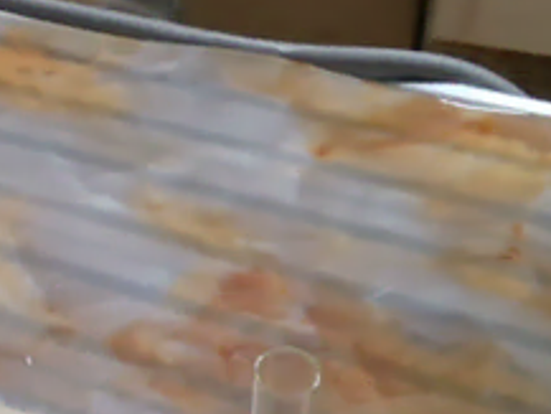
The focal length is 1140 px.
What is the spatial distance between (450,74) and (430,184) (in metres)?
0.097

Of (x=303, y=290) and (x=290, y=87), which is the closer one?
(x=303, y=290)

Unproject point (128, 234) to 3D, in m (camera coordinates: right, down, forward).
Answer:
(-0.072, 0.014, 0.560)

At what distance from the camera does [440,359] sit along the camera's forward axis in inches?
20.07

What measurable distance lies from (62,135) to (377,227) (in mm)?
177

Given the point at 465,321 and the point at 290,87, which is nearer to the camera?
the point at 465,321

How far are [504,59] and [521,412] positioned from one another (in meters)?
1.257

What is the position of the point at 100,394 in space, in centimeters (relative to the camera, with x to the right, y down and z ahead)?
(-7.4, 8.0, 48.3)

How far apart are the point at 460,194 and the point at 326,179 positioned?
66 mm

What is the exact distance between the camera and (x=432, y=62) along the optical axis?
67.1 centimetres

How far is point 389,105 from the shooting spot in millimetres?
647

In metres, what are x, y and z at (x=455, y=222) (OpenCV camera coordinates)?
(0.086, 0.008, 0.577)

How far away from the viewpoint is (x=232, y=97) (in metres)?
0.648

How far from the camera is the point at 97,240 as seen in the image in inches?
21.88

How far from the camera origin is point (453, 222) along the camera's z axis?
577mm

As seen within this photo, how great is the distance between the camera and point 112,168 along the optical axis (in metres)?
0.598

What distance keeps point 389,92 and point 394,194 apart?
0.085m

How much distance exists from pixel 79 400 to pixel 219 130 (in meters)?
0.198

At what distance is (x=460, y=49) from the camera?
1.697 meters

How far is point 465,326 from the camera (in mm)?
526
